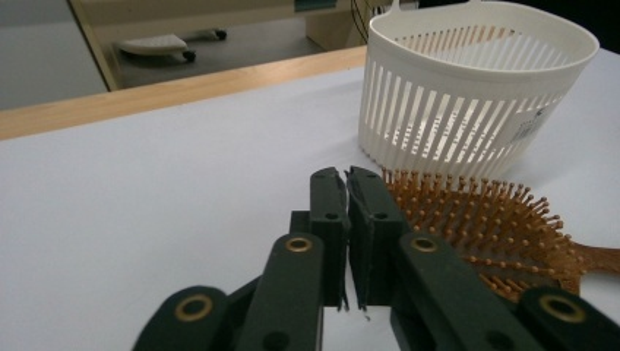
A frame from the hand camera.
Input: Between the spot at pixel (44,262) and the bristles near (474,212), which is at greater depth? Reply in plain English.
Output: The spot at pixel (44,262) is more distant.
Input: What distance separates the spot at pixel (180,37) from the camera? Reply in plain English.
Output: I'd estimate 190.5 cm.
Input: checking depth order, the spot at pixel (253,214) or the spot at pixel (575,94) nearer the camera? Reply in plain English.
Output: It's the spot at pixel (253,214).
